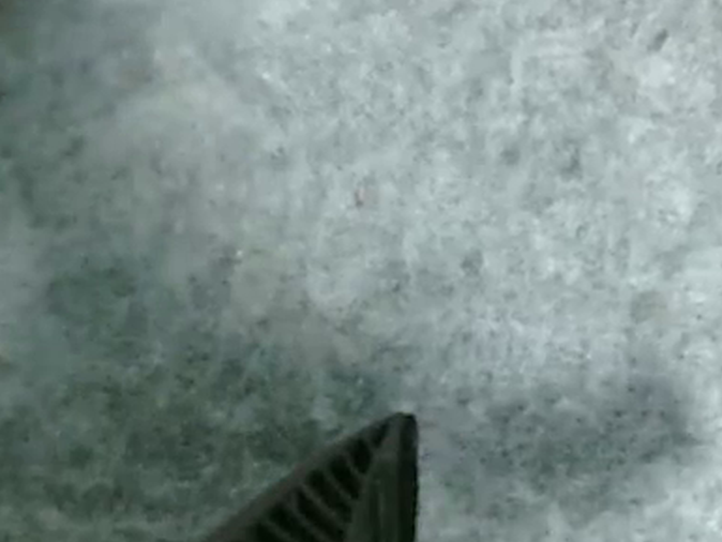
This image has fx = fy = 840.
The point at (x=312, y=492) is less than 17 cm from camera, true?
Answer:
Yes
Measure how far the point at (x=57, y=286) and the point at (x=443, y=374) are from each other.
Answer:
63 mm
